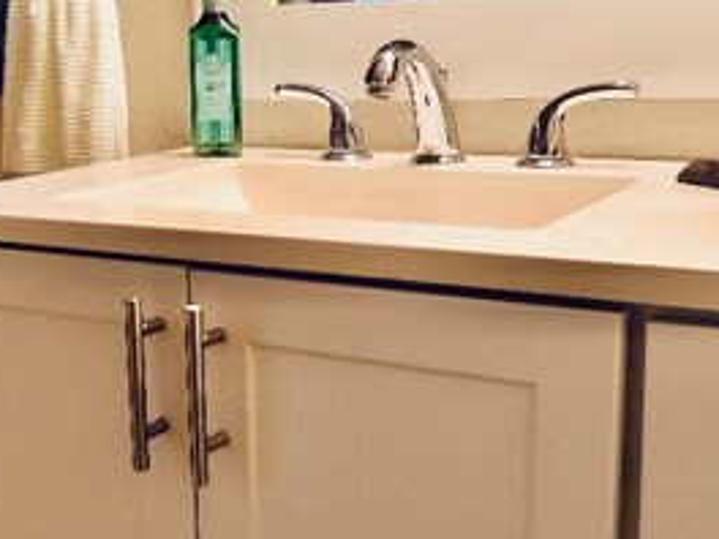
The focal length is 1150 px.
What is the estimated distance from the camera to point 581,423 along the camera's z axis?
2.41 feet

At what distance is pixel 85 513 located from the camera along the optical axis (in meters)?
0.91

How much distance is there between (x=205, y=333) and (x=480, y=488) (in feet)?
0.73

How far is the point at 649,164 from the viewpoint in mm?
1148

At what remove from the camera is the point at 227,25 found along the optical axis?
4.10 feet

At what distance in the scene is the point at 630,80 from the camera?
1160 mm

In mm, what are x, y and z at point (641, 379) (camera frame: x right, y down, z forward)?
(166, 66, 725)

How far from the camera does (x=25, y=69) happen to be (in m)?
1.33

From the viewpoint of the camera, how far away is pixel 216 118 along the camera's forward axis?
4.10 feet

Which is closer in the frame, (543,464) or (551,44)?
(543,464)

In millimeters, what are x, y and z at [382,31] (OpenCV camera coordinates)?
(23, -257, 1260)

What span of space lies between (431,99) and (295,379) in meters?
0.44

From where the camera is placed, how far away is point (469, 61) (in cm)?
122

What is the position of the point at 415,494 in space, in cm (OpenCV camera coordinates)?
(4, 15, 79)

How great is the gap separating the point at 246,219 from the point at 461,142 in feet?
1.42

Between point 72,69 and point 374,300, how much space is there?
2.23 feet

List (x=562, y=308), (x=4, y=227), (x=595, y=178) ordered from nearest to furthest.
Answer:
(x=562, y=308) → (x=4, y=227) → (x=595, y=178)

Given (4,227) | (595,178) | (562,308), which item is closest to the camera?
(562,308)

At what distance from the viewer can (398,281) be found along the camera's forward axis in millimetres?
780

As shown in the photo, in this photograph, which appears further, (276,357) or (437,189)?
(437,189)

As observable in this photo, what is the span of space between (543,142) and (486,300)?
43cm

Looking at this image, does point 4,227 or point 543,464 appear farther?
point 4,227

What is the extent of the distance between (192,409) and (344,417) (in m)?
0.12
